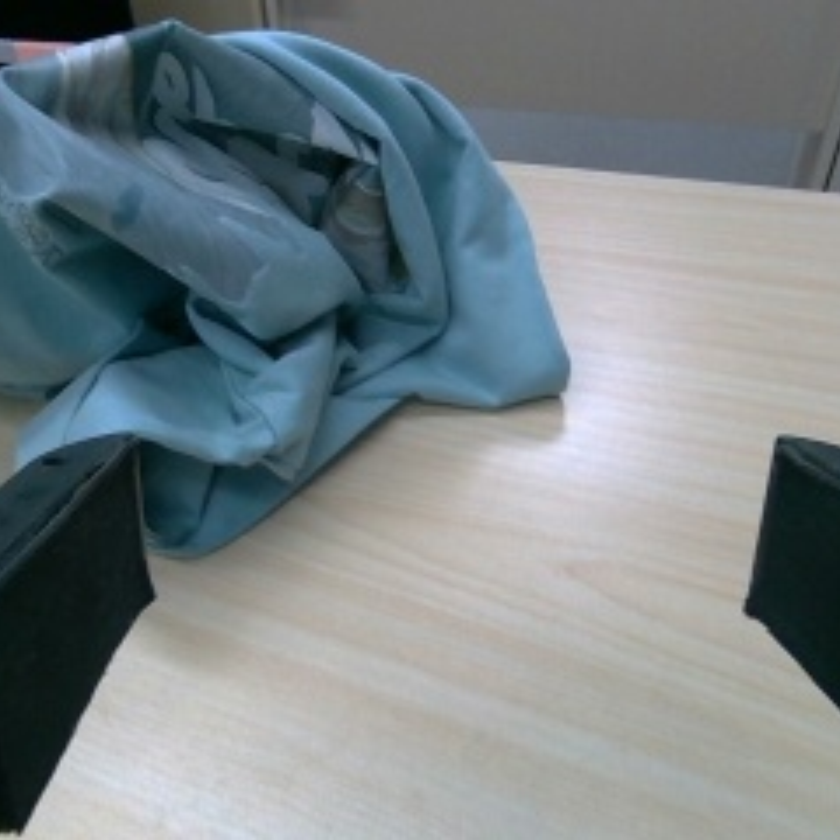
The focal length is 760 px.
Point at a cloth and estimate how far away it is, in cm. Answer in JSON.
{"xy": [204, 250], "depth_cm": 23.2}
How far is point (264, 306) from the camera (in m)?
0.247
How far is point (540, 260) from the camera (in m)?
0.410
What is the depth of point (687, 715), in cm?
20.2
